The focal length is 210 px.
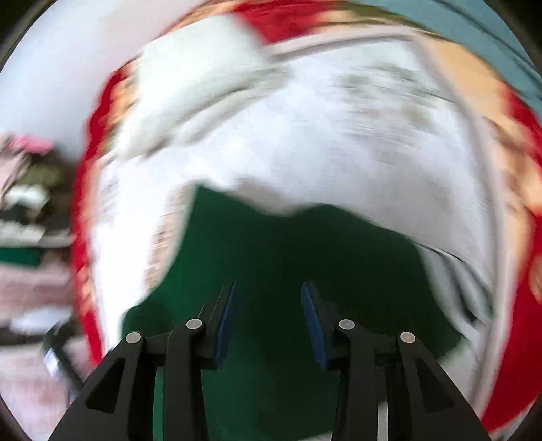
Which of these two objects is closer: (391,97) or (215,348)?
(215,348)

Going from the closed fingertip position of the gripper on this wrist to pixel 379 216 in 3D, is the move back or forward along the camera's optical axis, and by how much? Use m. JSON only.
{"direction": "forward", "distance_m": 0.037}

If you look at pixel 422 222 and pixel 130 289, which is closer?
pixel 422 222

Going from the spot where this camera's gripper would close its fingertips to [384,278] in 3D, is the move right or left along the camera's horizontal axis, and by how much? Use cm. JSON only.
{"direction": "right", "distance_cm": 9.2}

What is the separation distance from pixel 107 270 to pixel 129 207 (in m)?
0.162

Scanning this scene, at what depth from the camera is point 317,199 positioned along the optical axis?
0.629 feet

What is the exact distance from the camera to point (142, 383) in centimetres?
4.7

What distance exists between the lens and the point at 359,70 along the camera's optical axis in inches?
7.23

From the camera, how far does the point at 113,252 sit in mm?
336

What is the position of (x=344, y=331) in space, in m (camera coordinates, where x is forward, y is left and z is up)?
(0.069, -0.027, -0.038)

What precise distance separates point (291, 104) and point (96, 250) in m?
0.528

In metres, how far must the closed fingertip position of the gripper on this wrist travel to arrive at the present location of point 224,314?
0.051

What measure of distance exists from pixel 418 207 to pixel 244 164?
0.612 ft

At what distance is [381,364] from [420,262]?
121 millimetres

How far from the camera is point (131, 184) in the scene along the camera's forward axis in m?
0.328

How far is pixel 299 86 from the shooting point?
0.211m

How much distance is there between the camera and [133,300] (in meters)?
0.289

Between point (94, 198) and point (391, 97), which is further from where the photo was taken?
point (94, 198)

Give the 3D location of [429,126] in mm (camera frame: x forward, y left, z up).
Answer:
(146, -159, 105)

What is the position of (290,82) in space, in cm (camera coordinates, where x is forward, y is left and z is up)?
(21.6, -2.4, 18.7)

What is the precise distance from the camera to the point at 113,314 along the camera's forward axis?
326 mm

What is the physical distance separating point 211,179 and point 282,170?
0.298 ft

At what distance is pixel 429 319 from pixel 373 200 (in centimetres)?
11.9

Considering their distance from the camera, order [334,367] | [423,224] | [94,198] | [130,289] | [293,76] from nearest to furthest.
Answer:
[334,367]
[423,224]
[293,76]
[130,289]
[94,198]

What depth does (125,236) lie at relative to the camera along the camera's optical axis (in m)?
0.315

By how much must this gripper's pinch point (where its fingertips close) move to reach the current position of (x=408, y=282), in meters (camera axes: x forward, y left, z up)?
(0.015, -0.113, -0.006)

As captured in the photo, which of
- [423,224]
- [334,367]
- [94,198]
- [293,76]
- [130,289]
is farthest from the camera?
[94,198]
